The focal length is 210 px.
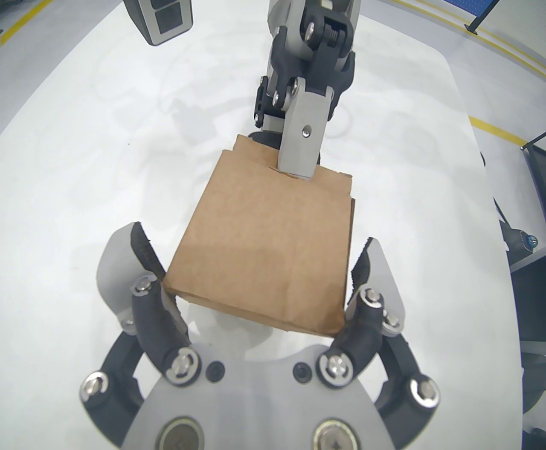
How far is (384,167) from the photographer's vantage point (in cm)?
24.3

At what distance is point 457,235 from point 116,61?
45.6 centimetres

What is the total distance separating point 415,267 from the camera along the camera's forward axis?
20.3cm

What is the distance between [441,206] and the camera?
23.7 cm

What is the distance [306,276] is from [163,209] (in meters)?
0.14

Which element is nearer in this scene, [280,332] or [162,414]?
[162,414]

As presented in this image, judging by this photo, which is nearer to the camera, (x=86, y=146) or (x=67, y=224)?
(x=67, y=224)

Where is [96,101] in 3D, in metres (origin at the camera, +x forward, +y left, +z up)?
(0.206, 0.177, 0.137)

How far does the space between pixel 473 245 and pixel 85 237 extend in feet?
1.31

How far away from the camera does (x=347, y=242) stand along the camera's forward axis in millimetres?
109

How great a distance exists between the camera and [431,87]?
329mm

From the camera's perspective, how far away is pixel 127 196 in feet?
0.58

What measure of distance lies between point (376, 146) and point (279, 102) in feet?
0.63

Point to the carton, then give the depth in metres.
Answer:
[265, 239], 0.101 metres

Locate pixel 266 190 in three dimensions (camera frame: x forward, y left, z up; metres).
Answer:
(0.113, -0.003, 0.021)

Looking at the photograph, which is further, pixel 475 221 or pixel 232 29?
pixel 232 29

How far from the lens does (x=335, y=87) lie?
11.4cm

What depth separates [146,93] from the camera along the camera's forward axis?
22.0cm
